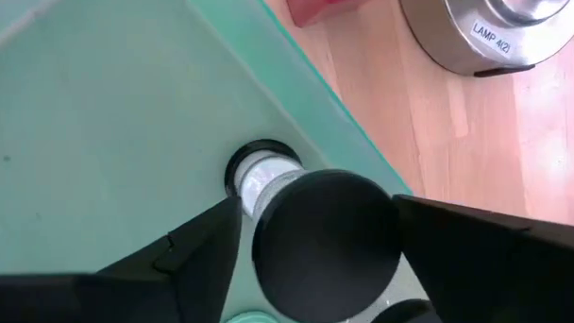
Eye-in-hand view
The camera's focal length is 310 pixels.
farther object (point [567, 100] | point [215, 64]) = Point [567, 100].
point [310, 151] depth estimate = 191 mm.
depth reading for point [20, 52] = 142 mm.
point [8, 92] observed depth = 143 mm.
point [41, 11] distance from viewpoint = 142 mm.
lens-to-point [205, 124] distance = 170 mm.
